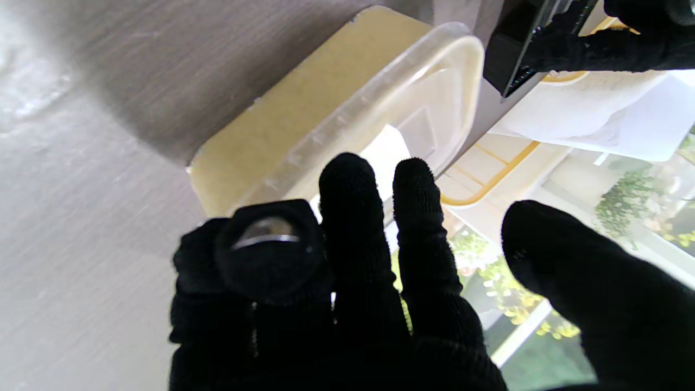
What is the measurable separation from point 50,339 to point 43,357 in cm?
1.7

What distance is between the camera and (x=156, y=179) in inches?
5.35

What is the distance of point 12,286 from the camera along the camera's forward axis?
0.123 metres

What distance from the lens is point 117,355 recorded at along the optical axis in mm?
211

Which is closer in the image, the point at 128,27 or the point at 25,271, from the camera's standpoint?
the point at 128,27

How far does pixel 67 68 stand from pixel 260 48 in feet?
0.220

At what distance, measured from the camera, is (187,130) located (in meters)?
0.131

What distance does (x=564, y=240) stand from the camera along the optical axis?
0.222 feet

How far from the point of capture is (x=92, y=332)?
6.99 inches

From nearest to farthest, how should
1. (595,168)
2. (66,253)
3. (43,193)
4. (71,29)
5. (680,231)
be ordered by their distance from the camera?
1. (71,29)
2. (43,193)
3. (66,253)
4. (680,231)
5. (595,168)

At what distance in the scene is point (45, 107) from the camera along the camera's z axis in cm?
9.3

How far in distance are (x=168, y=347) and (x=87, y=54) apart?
0.821 ft

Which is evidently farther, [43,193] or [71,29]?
[43,193]

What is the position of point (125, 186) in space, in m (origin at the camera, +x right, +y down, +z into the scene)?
(-0.099, -0.003, 0.127)

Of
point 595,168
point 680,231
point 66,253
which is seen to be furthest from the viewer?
point 595,168

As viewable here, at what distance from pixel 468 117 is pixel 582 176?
0.309 metres

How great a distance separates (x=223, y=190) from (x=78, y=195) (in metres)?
0.055

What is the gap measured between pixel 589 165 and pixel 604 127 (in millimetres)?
69

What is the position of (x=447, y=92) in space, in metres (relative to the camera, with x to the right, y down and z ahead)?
(0.048, -0.052, 0.154)

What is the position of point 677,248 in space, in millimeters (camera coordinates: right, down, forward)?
(357, 62, 320)

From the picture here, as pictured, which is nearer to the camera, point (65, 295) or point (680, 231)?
point (65, 295)

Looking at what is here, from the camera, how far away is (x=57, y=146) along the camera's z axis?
0.332ft

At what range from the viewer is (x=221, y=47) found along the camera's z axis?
118 millimetres
